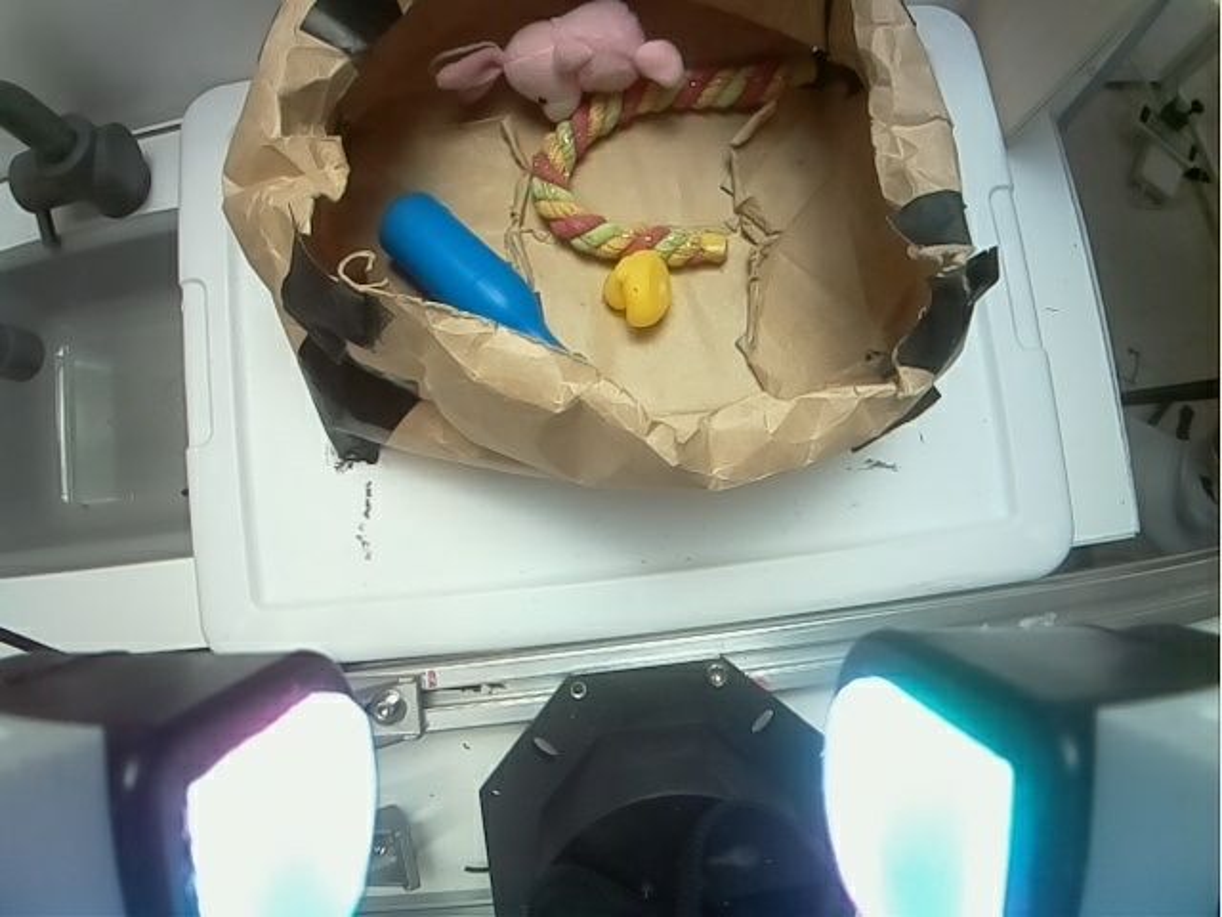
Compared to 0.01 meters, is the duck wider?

Yes

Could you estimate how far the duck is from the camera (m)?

Roughly 0.284 meters

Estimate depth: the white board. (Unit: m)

Roughly 0.302 meters

